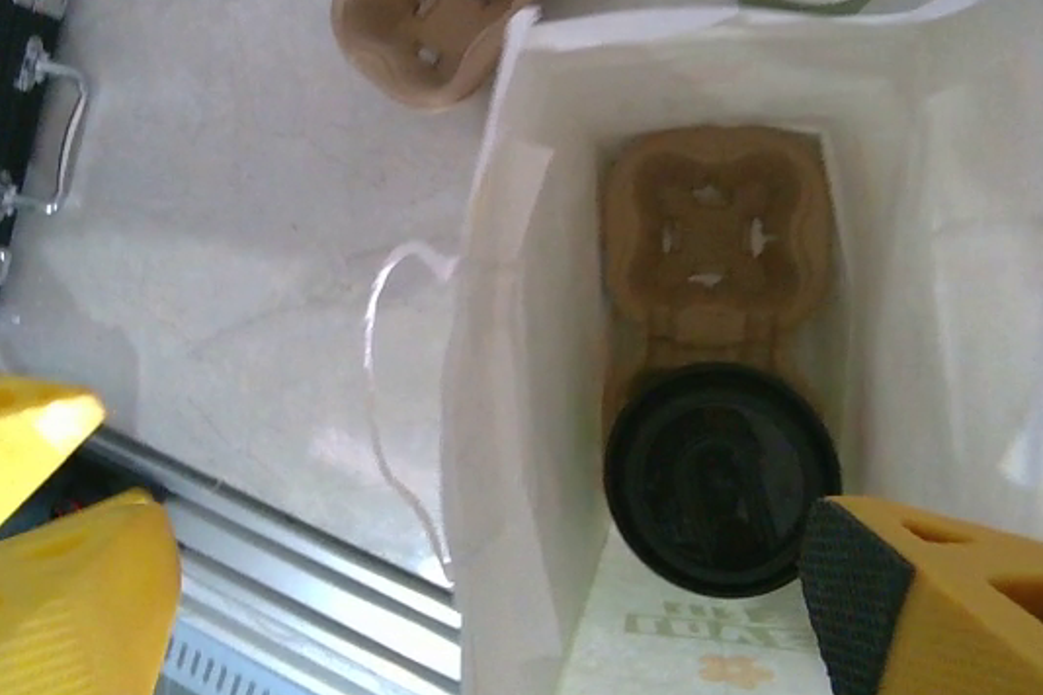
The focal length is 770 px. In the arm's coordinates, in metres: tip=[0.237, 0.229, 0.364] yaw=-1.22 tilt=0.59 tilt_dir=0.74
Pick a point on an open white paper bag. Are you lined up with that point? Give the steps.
Open white paper bag: at (508, 369)
Where the gripper would land: (642, 368)
Offset right in the picture ≈ -0.026 m
Offset up in the picture ≈ 0.013 m
Picture right, in the arm's axes = (cos(yaw), sin(yaw)) = (cos(-1.22), sin(-1.22)) = (0.344, -0.939)
Picture up, in the arm's axes = (-sin(yaw), cos(yaw)) = (0.939, 0.344)
Move = offset right · picture right + offset up · picture up = -0.026 · (0.344, -0.939) + 0.013 · (0.939, 0.344) = (0.003, 0.029) m
Goal = tip + move = (0.237, 0.229) + (0.003, 0.029) = (0.240, 0.258) m
Distance to move = √(0.003² + 0.029²) = 0.029 m
Lined up (within 0.02 m)? 0.029 ≥ 0.02, so no
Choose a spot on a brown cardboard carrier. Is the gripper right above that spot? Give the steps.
Brown cardboard carrier: at (717, 233)
Where the gripper would land: (642, 368)
Offset right in the picture ≈ 0.041 m
Offset up in the picture ≈ 0.070 m
Picture right, in the arm's axes = (cos(yaw), sin(yaw)) = (cos(-1.22), sin(-1.22)) = (0.344, -0.939)
Picture up, in the arm's axes = (-sin(yaw), cos(yaw)) = (0.939, 0.344)
Move = offset right · picture right + offset up · picture up = 0.041 · (0.344, -0.939) + 0.070 · (0.939, 0.344) = (0.080, -0.014) m
Goal = tip + move = (0.237, 0.229) + (0.080, -0.014) = (0.317, 0.215) m
Distance to move = √(0.080² + (-0.014)²) = 0.081 m
Lined up (within 0.02 m)? 0.081 ≥ 0.02, so no
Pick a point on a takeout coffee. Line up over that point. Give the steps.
Takeout coffee: at (719, 477)
Where the gripper would land: (642, 368)
Offset right in the picture ≈ 0.034 m
Offset up in the picture ≈ -0.034 m
Picture right, in the arm's axes = (cos(yaw), sin(yaw)) = (cos(-1.22), sin(-1.22)) = (0.344, -0.939)
Picture up, in the arm's axes = (-sin(yaw), cos(yaw)) = (0.939, 0.344)
Move = offset right · picture right + offset up · picture up = 0.034 · (0.344, -0.939) + (-0.034) · (0.939, 0.344) = (-0.020, -0.044) m
Goal = tip + move = (0.237, 0.229) + (-0.020, -0.044) = (0.217, 0.185) m
Distance to move = √((-0.020)² + (-0.044)²) = 0.048 m
Already lined up (within 0.02 m)? 0.048 ≥ 0.02, so no
